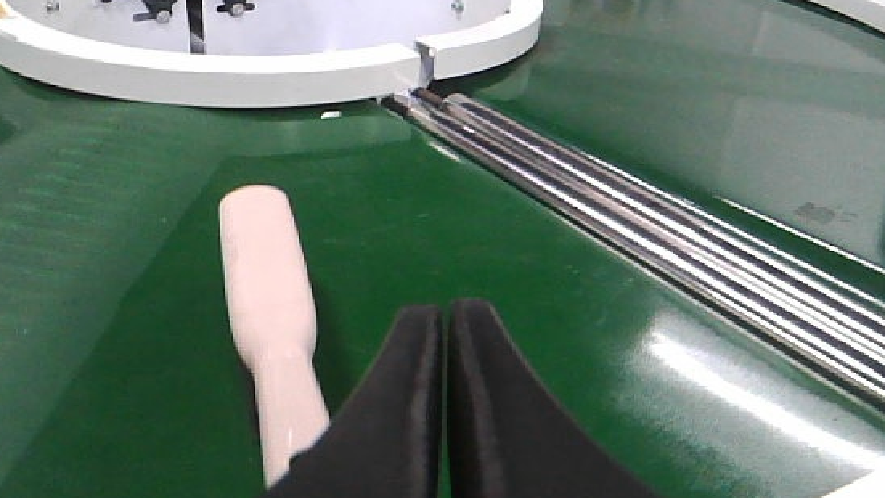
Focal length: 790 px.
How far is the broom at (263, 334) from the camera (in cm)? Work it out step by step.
Actual size ≈ 3.5 cm
Opposite edges: (234, 340), (316, 324)
Size in the image = √((316 - 234)² + (340 - 324)²) = 84 px
Distance = focal length × actual size / size in the image = 790 × 3.5 / 84 = 32.9 cm
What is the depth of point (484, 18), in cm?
102.9
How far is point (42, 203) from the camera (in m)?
0.52
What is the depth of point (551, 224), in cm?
55.3
